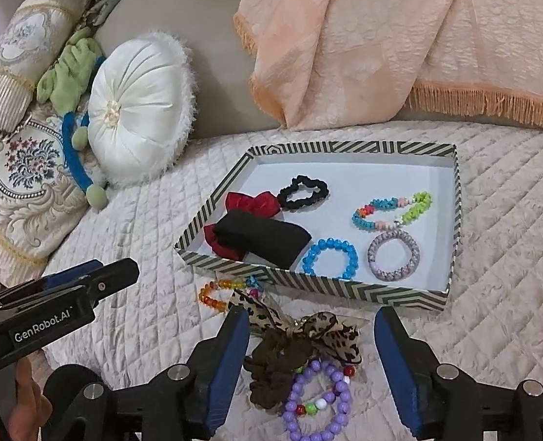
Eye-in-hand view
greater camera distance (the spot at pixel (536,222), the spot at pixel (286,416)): spot at pixel (536,222)
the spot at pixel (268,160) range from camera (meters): 0.506
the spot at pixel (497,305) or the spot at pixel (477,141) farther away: spot at pixel (477,141)
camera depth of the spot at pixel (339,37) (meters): 0.439
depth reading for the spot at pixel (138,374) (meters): 0.305
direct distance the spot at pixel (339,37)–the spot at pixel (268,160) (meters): 0.251
